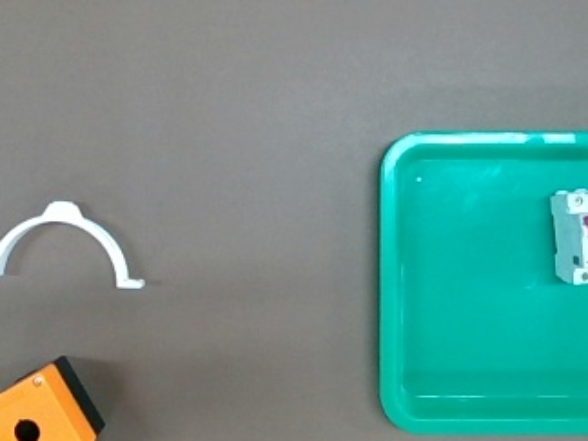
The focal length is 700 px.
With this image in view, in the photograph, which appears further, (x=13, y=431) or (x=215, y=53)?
(x=215, y=53)

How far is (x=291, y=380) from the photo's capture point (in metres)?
0.64

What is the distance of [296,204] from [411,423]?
217 mm

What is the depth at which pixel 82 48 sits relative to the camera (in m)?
0.63

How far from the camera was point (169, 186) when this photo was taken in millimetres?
633

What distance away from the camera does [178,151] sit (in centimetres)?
63.1

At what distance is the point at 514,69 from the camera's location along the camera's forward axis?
625mm

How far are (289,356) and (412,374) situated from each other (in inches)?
4.44

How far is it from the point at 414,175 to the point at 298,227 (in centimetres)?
11.4

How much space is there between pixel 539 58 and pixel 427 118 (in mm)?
113

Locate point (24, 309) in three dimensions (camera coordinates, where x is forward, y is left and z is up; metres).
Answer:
(0.639, 0.246, -0.081)

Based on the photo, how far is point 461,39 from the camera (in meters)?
0.62

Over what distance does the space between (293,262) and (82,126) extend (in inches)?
8.90

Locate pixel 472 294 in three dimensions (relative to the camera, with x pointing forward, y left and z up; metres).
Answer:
(0.635, -0.161, -0.067)

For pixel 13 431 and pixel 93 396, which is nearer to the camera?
pixel 13 431

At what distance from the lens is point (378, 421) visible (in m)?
0.64

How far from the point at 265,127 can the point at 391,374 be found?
245 millimetres

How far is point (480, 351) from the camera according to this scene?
2.089ft

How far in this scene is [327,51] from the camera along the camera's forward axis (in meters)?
0.63

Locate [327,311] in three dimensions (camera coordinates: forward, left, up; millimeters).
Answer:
(637, -30, -82)
